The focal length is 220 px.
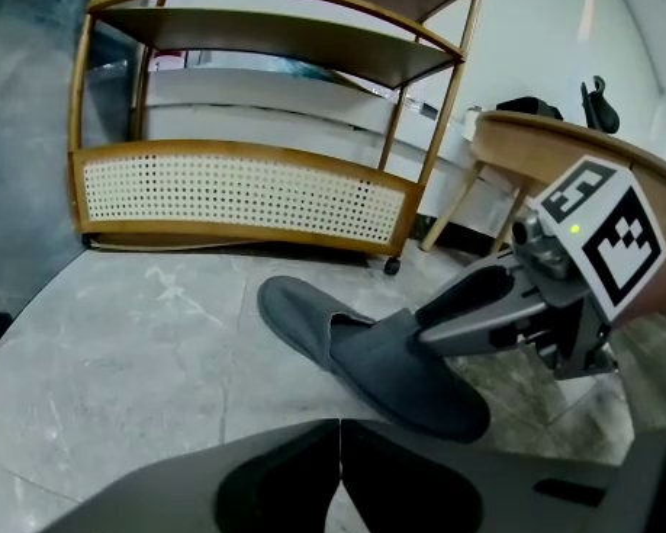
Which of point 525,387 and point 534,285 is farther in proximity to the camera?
point 525,387

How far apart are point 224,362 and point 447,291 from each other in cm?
23.9

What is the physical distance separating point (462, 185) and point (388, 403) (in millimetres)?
682

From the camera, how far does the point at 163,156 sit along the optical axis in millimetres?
287

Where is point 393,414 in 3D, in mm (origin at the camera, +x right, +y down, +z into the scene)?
(59, 140, 173)

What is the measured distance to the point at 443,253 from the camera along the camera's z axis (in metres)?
0.770

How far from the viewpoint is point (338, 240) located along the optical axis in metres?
0.414

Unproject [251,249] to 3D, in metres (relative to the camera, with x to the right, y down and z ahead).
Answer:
(-0.169, -0.039, 0.446)

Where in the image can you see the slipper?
(363, 350)

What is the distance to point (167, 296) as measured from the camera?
26.9cm

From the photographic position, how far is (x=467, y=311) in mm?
148

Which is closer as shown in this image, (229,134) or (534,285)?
(534,285)

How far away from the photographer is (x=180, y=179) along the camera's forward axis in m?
0.309

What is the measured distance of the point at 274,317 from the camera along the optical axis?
0.854 ft

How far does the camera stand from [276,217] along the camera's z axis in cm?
37.2

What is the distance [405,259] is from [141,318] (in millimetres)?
594

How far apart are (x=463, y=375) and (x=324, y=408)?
20.8 cm

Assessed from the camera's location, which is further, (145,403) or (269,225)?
(269,225)
